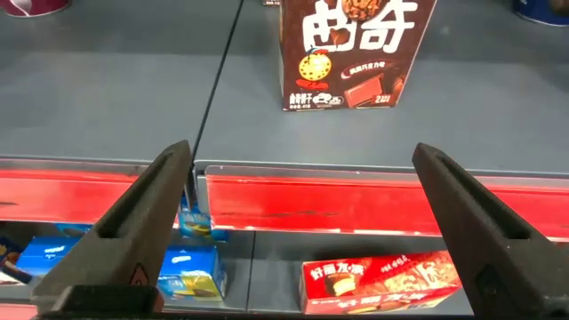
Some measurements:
Relative to the camera, pixel (226, 54) sits at a depth of 282 millimetres.
From where the picture was taken, pixel (380, 300) is about 452 millimetres away.
Of the two, pixel (291, 148) and pixel (33, 41), the one nearest the camera is pixel (291, 148).
Comparing pixel (260, 162) and pixel (40, 92), the smaller distance from the camera belongs to pixel (260, 162).
The camera's distance to pixel (195, 75) comes out to 260 millimetres.
The distance separating pixel (33, 41) and pixel (380, 300) is roughly 555 millimetres.
